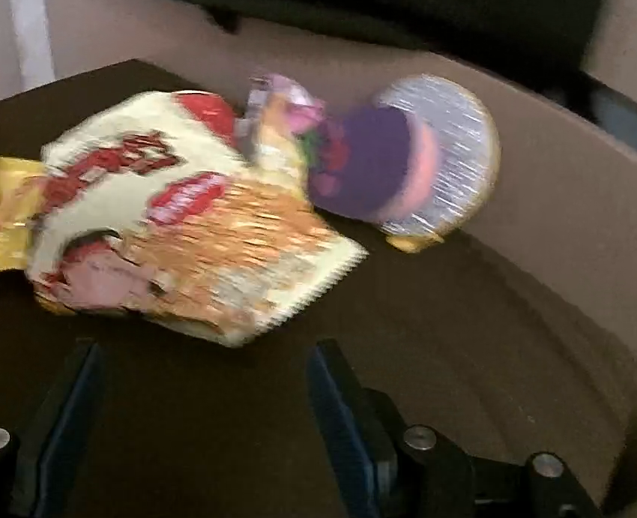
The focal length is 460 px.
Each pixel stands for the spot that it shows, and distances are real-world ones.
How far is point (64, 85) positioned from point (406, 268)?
1.265 feet

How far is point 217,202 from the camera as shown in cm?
21.0

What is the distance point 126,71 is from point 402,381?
427 mm

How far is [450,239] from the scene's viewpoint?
1.033ft

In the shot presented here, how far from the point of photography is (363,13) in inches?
11.02

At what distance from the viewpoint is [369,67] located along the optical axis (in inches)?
12.37

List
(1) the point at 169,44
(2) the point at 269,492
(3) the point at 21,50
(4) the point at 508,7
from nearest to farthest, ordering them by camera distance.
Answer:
(2) the point at 269,492 < (4) the point at 508,7 < (1) the point at 169,44 < (3) the point at 21,50

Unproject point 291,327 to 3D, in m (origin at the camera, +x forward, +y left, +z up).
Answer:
(0.238, 0.014, -0.036)

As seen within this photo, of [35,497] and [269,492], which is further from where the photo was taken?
[269,492]

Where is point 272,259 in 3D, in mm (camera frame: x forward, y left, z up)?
(208, 21, 0)

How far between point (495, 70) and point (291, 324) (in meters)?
0.198

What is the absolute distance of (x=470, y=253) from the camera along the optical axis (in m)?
0.307

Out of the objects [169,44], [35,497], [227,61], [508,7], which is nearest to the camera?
[35,497]

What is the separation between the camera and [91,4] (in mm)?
505

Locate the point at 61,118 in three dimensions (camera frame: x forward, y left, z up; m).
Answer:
(0.354, 0.227, 0.127)

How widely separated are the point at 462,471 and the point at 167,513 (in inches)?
5.20

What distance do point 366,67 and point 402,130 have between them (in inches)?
3.60

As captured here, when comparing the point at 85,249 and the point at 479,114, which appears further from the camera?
the point at 479,114

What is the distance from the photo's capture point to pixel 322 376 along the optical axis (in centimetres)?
10.6

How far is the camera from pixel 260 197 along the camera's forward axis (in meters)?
0.228

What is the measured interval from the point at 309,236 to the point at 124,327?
0.103 metres

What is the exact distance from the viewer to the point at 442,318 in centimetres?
26.0

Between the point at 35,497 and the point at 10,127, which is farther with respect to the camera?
the point at 10,127
